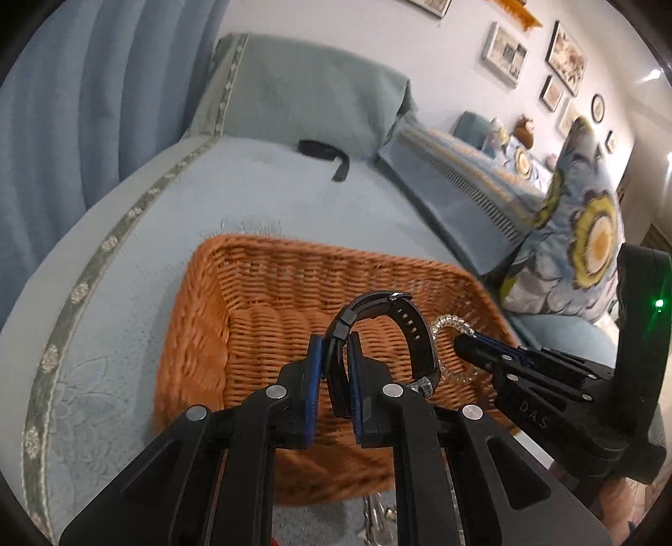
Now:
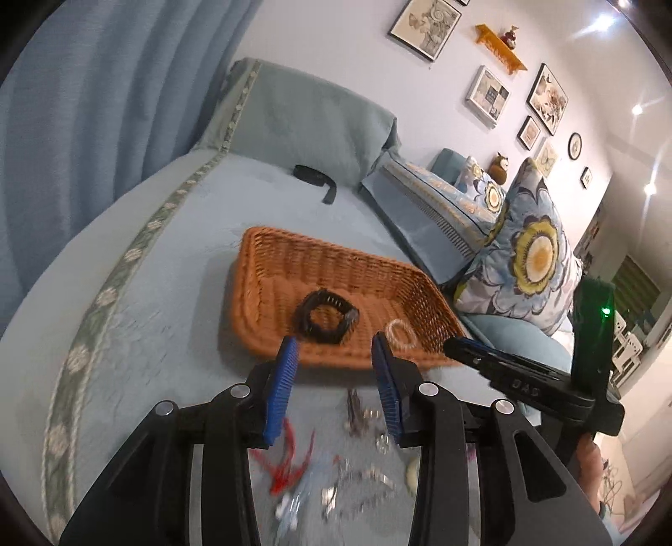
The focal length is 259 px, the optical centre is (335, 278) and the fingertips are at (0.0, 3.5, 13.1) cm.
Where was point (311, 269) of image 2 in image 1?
[309, 288]
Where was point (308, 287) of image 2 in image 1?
[306, 316]
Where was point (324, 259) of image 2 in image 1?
[327, 273]
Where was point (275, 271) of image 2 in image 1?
[255, 298]
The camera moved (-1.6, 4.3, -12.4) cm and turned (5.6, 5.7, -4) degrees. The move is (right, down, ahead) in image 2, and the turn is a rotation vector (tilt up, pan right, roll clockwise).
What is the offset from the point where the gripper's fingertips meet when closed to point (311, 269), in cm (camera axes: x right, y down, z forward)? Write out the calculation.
In image 1: (309, 288)
Lens distortion: small
Without the rotation = (309, 288) rotated by (-5.6, -5.7, 4) degrees = (281, 311)
Shift in y = 311 − 269 = 42 px
Pixels from centre = 311 − 278 = 33 px
Depth = (focal length × move down − pixels from centre × move ahead) ÷ shift = (259 × 4.3 − 33 × (-12.4)) ÷ 42 = (1113.7 − (-409.2)) ÷ 42 = 1522.9 ÷ 42 = 36.3 cm
Right of the camera = (x − centre x) × depth ÷ focal length = (311 − 335) × 36.3 ÷ 259 = -3.4 cm
Down from the camera = (y − centre y) × depth ÷ focal length = (269 − 278) × 36.3 ÷ 259 = -1.3 cm
From the fingertips = (right, down, depth) − fingertips = (-3.4, -1.3, 36.3) − (0.0, 3.5, 13.1) = (-3.4, -4.8, 23.2) cm
Between the fingers? no
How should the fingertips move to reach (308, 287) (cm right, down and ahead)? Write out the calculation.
In image 1: (306, 316)
Lens distortion: small
Without the rotation = (306, 316) rotated by (-5.6, -5.7, 4) degrees = (275, 340)
Shift in y = 340 − 287 = 53 px
Pixels from centre = 340 − 278 = 62 px
Depth = (focal length × move down − pixels from centre × move ahead) ÷ shift = (259 × 4.3 − 62 × (-12.4)) ÷ 53 = (1113.7 − (-768.8)) ÷ 53 = 1882.5 ÷ 53 = 35.5 cm
Right of the camera = (x − centre x) × depth ÷ focal length = (308 − 335) × 35.5 ÷ 259 = -3.7 cm
Down from the camera = (y − centre y) × depth ÷ focal length = (287 − 278) × 35.5 ÷ 259 = 1.2 cm
From the fingertips = (right, down, depth) − fingertips = (-3.7, 1.2, 35.5) − (0.0, 3.5, 13.1) = (-3.7, -2.3, 22.4) cm
Between the fingers? no
